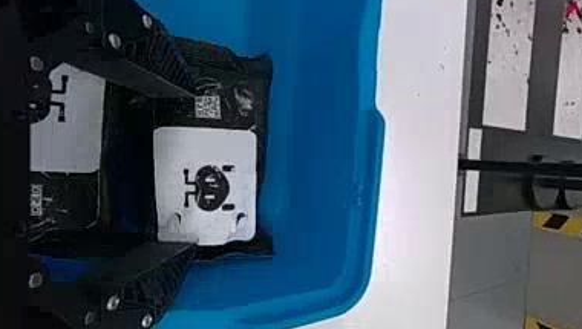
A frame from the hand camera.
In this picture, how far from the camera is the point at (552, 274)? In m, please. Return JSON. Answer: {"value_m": 1.72}
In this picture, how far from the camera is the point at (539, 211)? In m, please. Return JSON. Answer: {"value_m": 1.82}
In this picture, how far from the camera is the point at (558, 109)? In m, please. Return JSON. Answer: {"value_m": 1.90}
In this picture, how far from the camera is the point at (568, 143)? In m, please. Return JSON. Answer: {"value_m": 1.99}
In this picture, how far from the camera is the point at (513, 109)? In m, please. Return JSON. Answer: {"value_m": 1.68}
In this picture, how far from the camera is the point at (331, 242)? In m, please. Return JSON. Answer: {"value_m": 0.21}
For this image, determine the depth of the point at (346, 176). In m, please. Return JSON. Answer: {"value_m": 0.20}
